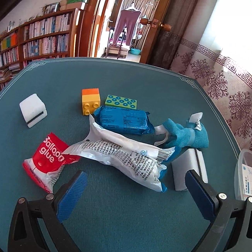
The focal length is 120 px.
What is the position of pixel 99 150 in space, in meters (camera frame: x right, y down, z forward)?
(-0.030, 0.027, 0.129)

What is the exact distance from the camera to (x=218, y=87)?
1.173 ft

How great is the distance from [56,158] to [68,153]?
18 millimetres

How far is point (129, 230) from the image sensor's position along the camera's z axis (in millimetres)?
105

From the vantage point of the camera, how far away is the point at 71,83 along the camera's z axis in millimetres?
270

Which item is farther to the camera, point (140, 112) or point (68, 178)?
point (140, 112)

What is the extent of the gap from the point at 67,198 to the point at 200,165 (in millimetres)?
157

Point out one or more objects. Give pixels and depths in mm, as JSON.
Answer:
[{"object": "rolled blue towel", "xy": [186, 134], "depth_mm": 173}, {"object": "crumpled white printed packet", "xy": [128, 155], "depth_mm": 131}, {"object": "blue packet", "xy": [123, 121], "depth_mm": 187}, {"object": "green dotted block", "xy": [121, 101], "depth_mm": 229}, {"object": "orange-and-yellow block", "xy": [90, 101], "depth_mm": 192}]

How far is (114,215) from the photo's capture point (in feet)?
0.380

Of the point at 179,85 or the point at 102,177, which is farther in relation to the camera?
the point at 179,85

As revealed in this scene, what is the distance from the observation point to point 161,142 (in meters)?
0.182

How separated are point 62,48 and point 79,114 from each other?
4.277ft

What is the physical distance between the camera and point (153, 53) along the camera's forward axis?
854 millimetres

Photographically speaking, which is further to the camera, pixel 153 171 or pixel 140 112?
pixel 140 112

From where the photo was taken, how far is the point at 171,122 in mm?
174

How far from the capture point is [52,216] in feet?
0.145

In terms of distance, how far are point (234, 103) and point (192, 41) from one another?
0.537 metres

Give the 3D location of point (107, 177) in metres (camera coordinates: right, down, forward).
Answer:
(-0.026, 0.067, 0.148)
